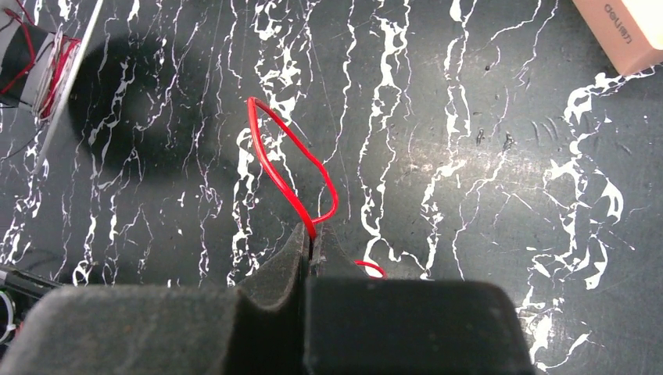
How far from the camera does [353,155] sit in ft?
1.004

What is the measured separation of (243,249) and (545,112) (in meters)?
0.289

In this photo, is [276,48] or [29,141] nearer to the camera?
[276,48]

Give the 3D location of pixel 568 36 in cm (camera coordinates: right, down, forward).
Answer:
(18.3, -12.0, 25.9)

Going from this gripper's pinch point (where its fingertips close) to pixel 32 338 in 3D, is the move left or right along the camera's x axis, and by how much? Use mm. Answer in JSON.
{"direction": "left", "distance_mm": 19}

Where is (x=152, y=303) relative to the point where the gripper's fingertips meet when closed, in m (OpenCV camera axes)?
(-0.009, -0.007, -0.117)

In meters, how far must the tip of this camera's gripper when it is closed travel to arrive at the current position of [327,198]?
0.162

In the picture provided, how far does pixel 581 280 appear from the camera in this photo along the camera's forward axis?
0.245 metres

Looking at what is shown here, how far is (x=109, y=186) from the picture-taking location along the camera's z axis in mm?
398

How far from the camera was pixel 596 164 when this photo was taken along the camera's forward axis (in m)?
0.247

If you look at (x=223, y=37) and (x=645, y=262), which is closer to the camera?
(x=645, y=262)

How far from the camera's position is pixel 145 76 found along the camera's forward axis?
392 millimetres

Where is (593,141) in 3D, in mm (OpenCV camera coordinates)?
(194, -37, 249)

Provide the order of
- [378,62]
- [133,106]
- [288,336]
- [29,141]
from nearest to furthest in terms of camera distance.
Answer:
[288,336] < [378,62] < [133,106] < [29,141]

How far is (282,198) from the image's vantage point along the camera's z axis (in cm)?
32.6

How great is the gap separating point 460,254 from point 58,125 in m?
0.503

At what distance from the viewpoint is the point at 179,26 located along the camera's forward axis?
0.381m

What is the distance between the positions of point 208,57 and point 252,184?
0.498 feet

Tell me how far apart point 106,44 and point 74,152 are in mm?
140

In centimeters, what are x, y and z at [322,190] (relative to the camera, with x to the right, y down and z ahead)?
(-0.9, -0.1, 31.3)

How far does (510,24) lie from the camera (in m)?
0.272

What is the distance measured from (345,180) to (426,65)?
0.402ft

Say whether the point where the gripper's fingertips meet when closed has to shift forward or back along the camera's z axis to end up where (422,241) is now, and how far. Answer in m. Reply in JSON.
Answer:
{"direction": "forward", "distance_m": 0.133}

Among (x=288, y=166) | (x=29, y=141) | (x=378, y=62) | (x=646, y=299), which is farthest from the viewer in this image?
(x=29, y=141)

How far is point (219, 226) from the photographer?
346 mm

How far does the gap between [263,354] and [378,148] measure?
25.8 centimetres

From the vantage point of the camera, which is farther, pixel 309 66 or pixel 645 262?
pixel 309 66
